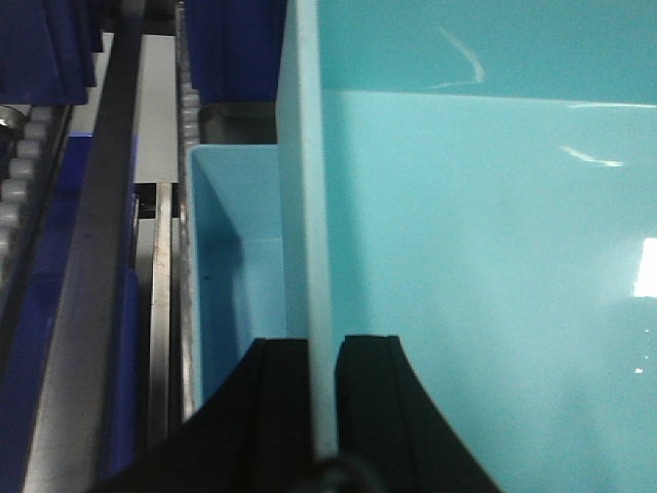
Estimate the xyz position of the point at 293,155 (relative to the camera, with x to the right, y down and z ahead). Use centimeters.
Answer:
(-0.7, -2.0, 15.2)

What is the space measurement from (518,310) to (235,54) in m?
0.426

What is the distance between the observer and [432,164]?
0.718ft

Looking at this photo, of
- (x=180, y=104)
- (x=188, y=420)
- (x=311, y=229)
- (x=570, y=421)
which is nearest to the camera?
(x=188, y=420)

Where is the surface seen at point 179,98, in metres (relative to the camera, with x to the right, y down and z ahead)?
(-0.161, -0.148, 0.599)

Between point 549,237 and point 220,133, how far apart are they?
422mm

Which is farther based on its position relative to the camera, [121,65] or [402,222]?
[121,65]

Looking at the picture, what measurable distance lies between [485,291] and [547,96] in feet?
0.326

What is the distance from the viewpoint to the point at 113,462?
0.308m

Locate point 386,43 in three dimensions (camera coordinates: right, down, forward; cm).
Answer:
(3.0, -7.6, 21.5)

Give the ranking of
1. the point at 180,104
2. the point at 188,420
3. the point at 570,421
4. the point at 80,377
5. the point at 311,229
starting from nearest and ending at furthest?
the point at 188,420, the point at 311,229, the point at 570,421, the point at 80,377, the point at 180,104

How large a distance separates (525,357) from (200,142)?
432mm

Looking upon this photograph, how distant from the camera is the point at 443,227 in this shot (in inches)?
8.29

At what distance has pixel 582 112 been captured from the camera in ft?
0.779

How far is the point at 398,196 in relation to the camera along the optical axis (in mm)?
213

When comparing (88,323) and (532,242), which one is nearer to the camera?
(532,242)

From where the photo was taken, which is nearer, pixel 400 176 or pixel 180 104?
pixel 400 176

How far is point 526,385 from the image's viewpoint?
0.198 metres

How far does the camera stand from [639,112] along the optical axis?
0.792ft

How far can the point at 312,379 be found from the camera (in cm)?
9.5

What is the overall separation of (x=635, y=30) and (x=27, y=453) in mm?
369

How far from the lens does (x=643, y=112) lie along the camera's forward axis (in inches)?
9.51

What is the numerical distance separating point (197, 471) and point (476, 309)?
0.158 metres
